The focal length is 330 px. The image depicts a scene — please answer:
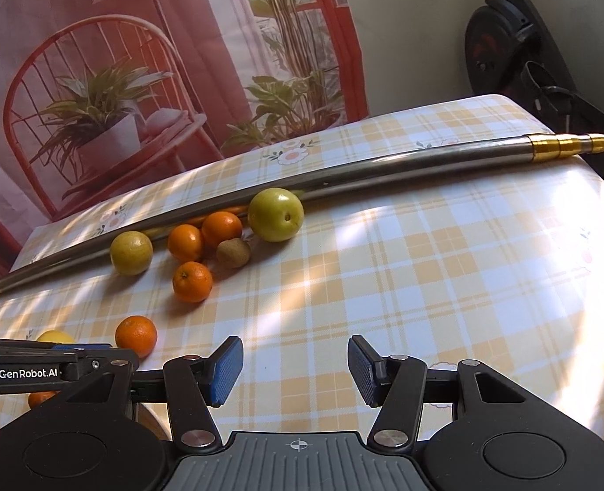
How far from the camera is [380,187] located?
1.015ft

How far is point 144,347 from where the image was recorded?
240mm

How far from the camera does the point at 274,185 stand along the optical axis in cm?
30.8

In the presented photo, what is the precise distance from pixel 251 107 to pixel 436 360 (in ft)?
2.465

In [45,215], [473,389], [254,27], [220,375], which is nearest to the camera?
[473,389]

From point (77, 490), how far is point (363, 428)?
17.5cm

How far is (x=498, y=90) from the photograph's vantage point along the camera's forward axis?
87.6 cm

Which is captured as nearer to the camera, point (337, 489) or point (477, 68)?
point (337, 489)

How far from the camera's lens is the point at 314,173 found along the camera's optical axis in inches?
11.95

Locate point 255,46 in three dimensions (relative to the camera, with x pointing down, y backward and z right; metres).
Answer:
(-0.482, -0.681, -0.110)

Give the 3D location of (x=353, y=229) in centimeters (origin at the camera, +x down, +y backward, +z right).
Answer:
(-1.4, -28.4, 4.5)

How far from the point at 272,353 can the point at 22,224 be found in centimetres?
69.6

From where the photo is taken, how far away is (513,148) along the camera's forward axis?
0.886 ft

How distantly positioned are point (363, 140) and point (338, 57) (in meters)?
0.586

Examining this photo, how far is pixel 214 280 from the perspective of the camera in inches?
11.36

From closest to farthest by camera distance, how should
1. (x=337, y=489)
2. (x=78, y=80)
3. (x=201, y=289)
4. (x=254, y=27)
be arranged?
(x=337, y=489), (x=201, y=289), (x=78, y=80), (x=254, y=27)

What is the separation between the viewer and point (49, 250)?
1.444ft

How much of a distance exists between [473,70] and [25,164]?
1.420m

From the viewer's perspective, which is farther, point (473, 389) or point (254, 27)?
point (254, 27)

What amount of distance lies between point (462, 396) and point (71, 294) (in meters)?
0.431

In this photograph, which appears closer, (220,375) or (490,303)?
(220,375)

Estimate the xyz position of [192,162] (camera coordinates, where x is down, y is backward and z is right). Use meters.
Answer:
(-0.203, -0.744, -0.261)

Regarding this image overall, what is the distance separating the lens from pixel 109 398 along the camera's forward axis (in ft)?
0.206
